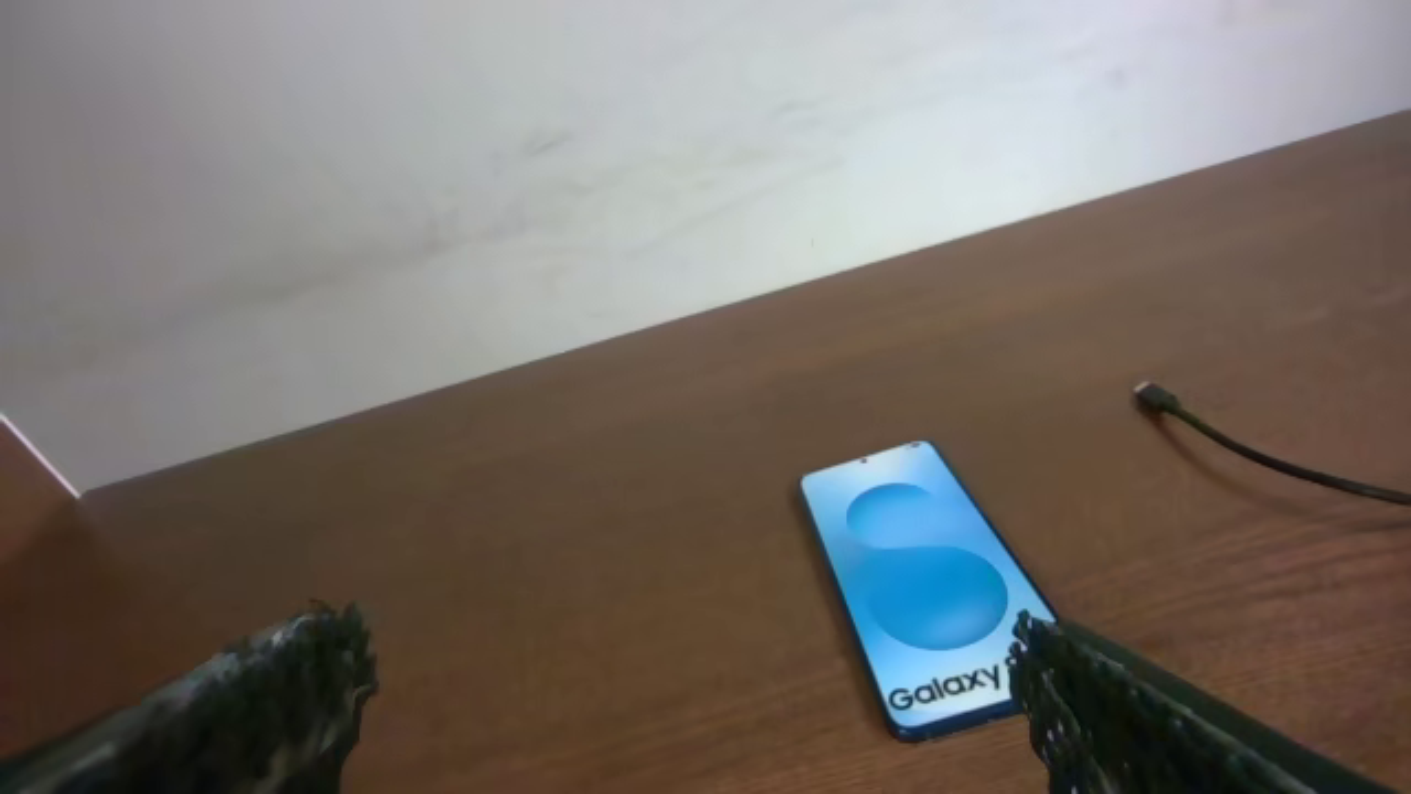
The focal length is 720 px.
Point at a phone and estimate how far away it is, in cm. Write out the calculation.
Pixel: (938, 587)
Edge pixels: (848, 616), (1012, 556)
Apparent span = √((1012 - 848)² + (616 - 556)²) = 175 px
Physical span ≈ 7.4 cm
Distance from the camera = focal length × physical span / apparent span = 720 × 7.4 / 175 = 30.4 cm
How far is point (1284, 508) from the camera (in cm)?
29.6
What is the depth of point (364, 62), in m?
0.505
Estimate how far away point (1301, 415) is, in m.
0.338
